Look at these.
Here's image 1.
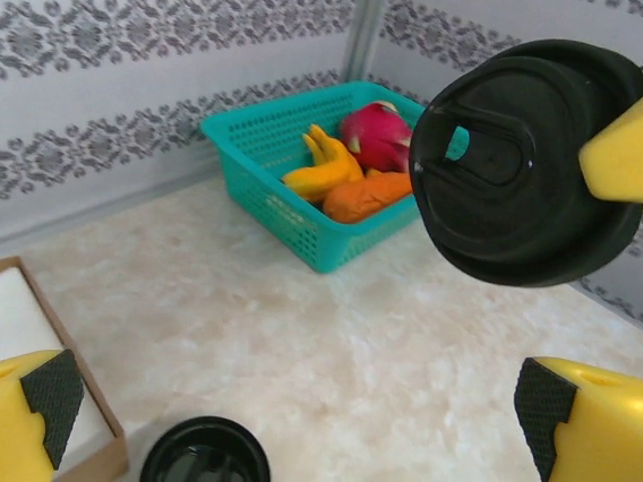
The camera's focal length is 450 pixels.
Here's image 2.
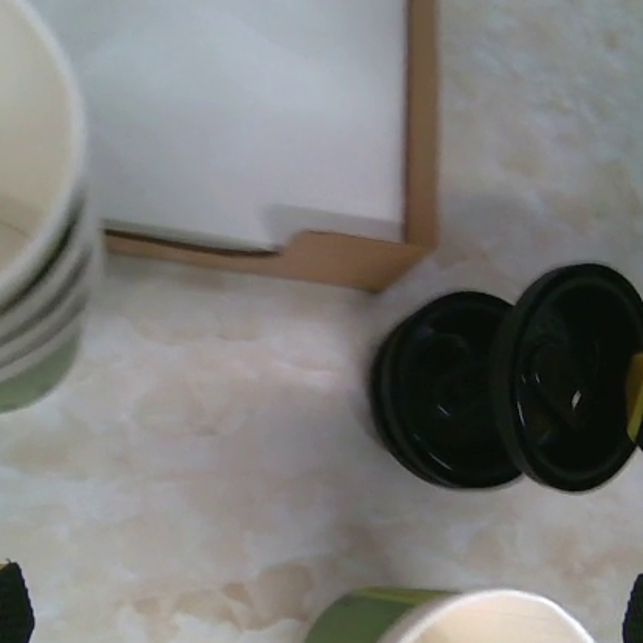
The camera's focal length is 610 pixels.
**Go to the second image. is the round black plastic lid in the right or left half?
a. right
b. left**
a.

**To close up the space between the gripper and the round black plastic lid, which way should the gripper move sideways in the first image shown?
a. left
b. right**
a.

